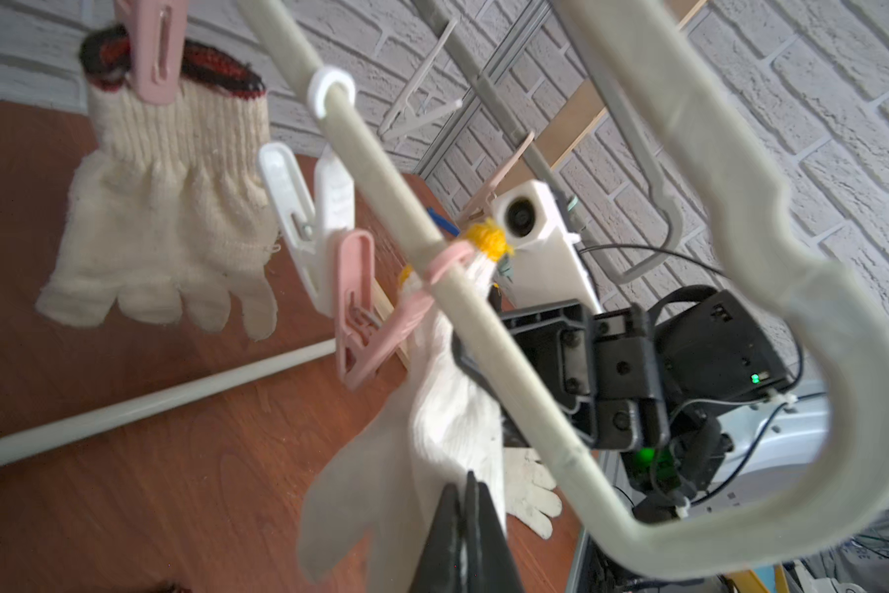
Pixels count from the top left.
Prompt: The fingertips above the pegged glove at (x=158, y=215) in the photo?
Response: No

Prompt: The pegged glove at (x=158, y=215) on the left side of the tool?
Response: Yes

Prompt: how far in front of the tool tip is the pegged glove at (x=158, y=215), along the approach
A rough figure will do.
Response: 12 cm

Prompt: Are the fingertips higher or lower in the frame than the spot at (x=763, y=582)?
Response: Higher

